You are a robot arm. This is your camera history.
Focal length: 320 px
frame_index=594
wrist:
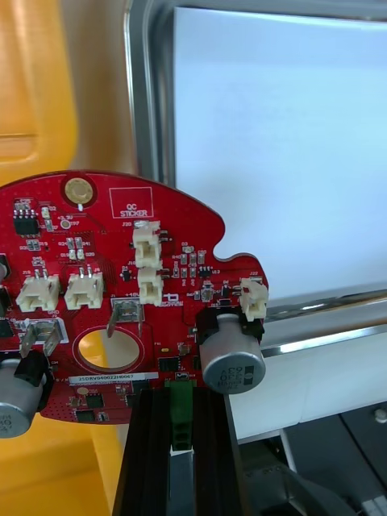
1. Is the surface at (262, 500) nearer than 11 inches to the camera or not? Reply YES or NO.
NO
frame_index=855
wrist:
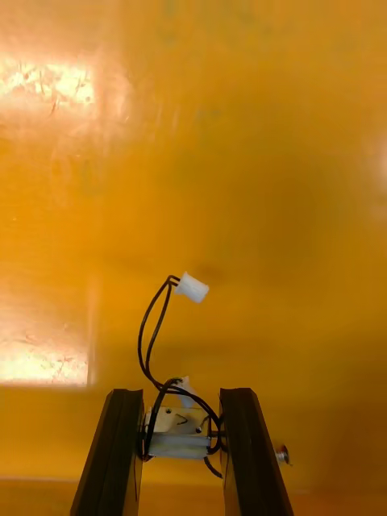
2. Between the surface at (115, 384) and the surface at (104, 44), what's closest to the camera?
the surface at (104, 44)
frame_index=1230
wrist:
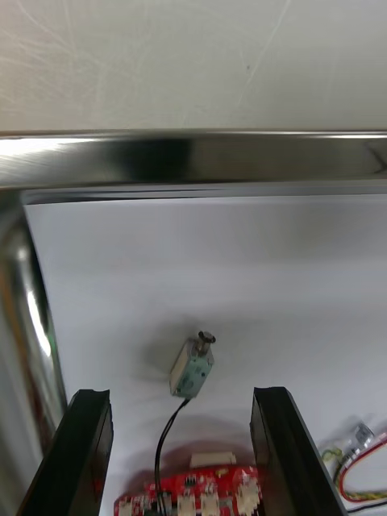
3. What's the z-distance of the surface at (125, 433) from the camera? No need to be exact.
approximately 6 inches
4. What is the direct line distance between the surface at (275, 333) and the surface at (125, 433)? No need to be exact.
approximately 3 inches
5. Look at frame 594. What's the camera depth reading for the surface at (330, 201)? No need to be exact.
approximately 10 inches
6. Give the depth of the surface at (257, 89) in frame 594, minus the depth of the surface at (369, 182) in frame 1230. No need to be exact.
5 inches
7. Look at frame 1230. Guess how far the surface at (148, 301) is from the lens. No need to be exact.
approximately 5 inches
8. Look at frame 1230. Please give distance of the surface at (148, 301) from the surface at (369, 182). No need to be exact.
approximately 3 inches
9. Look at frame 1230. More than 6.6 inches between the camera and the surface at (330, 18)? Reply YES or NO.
NO
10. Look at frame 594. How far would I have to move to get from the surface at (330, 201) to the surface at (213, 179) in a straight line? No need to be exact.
approximately 4 inches
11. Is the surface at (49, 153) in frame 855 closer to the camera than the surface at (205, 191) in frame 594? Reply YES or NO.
YES
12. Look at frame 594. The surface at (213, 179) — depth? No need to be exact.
approximately 9 inches
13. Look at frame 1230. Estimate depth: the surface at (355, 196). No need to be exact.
approximately 4 inches
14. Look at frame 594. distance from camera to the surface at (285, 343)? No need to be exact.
approximately 10 inches
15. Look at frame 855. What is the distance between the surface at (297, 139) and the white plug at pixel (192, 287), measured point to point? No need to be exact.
approximately 2 inches
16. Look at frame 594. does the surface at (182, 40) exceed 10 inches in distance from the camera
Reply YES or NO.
NO
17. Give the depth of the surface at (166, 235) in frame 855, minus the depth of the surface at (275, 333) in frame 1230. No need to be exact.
-1 inch
